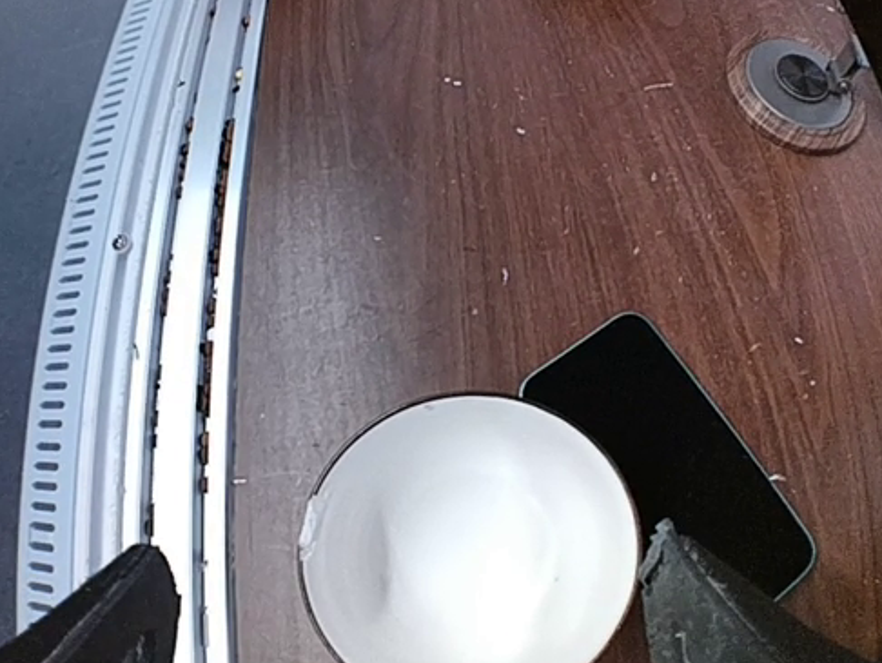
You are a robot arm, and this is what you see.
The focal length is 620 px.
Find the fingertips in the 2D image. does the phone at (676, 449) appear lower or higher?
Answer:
In the 2D image, the phone at (676, 449) appears higher than the fingertips.
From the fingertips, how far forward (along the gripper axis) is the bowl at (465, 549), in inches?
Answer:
3.0 in forward.
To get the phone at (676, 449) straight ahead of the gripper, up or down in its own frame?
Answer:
Go down.
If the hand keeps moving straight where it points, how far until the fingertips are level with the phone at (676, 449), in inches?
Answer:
4.7 in from the fingertips.
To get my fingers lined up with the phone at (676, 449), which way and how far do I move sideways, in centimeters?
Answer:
11.5 cm right.
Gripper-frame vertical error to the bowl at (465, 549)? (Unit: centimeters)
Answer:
Shift 8.4 cm down.
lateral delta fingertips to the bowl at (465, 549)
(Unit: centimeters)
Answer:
Just about 2.0 cm right.
